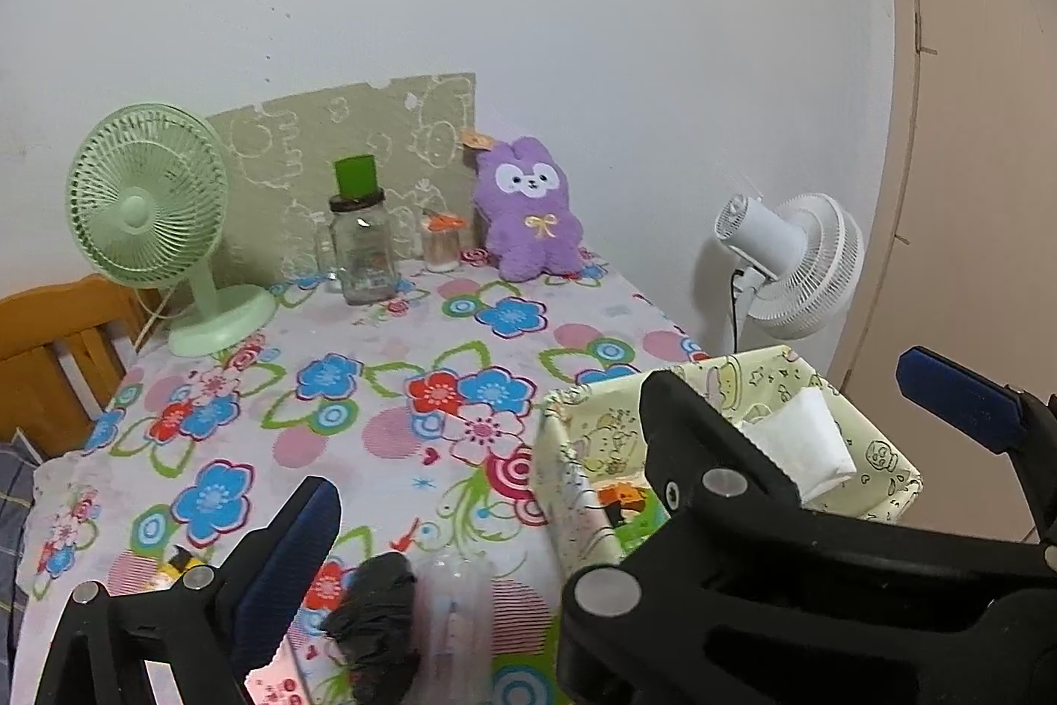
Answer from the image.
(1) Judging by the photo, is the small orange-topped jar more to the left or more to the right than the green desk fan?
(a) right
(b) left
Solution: (a)
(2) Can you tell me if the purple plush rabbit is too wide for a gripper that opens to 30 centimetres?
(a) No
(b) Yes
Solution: (a)
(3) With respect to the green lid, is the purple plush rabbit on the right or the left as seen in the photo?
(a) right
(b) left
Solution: (a)
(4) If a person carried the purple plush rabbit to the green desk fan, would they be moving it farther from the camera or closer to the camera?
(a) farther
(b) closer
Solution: (b)
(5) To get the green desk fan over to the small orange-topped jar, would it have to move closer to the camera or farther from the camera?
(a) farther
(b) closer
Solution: (a)
